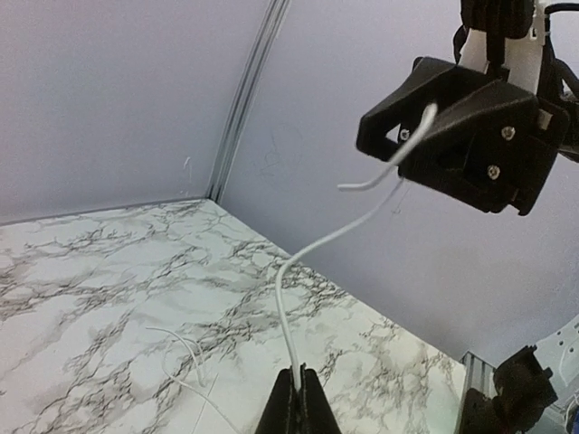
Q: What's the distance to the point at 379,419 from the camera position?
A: About 0.317 m
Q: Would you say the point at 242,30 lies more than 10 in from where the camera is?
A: Yes
